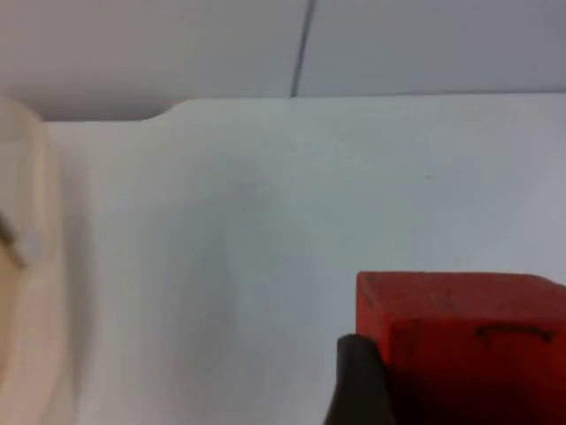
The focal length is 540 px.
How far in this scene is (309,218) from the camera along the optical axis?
512 mm

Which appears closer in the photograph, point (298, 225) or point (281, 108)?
point (298, 225)

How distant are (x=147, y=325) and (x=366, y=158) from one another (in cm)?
27.7

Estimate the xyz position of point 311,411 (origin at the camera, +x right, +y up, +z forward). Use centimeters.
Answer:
(2.3, -14.1, 41.6)

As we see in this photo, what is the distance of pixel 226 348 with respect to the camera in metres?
0.436

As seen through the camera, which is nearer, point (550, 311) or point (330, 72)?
point (550, 311)

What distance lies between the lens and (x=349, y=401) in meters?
0.084

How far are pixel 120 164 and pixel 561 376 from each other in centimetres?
47.9

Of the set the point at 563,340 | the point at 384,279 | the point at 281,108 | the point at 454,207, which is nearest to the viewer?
the point at 563,340

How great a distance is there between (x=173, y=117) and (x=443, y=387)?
502 mm

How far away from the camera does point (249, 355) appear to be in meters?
0.434

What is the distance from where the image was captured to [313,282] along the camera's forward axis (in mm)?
475

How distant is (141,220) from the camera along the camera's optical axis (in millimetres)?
492

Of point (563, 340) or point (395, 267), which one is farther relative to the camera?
point (395, 267)

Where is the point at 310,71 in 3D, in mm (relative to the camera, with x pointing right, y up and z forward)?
(30, 162, 557)

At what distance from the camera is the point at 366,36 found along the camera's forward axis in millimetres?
525

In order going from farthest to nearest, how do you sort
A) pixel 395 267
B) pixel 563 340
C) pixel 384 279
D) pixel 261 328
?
pixel 395 267
pixel 261 328
pixel 384 279
pixel 563 340

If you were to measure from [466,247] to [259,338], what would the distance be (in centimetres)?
21.8

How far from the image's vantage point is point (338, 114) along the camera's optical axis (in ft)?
1.931

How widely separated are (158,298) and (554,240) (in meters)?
0.378

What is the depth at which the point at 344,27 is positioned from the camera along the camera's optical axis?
1.675 ft

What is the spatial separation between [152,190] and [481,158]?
0.342 metres

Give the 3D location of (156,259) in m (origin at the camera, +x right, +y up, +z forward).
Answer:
(-0.110, -0.028, 0.472)
